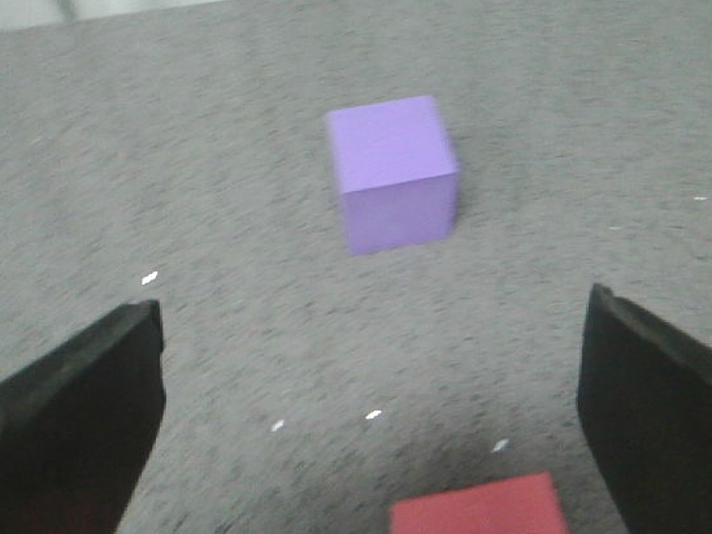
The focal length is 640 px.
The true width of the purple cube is 0.06 metres.
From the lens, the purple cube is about 0.34 metres away.
